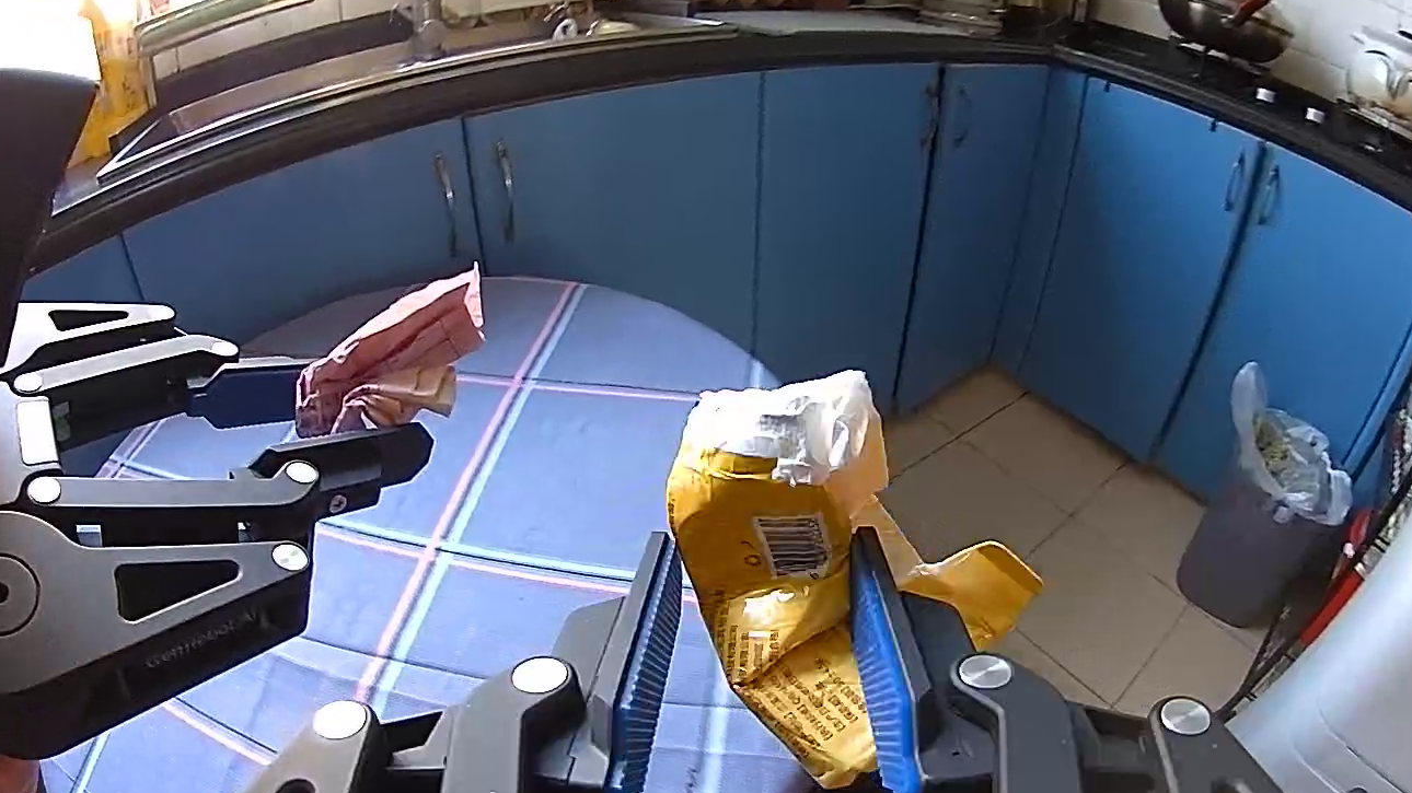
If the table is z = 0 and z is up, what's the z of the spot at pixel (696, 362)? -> 0.000 m
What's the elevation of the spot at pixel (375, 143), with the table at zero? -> 0.133 m
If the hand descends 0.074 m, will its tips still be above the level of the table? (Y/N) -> Y
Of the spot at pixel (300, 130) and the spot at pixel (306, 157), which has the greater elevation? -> The spot at pixel (300, 130)
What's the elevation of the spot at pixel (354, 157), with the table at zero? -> 0.126 m
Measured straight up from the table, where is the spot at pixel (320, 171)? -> 0.123 m
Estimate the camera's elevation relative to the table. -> 0.284 m
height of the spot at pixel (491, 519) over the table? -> 0.000 m
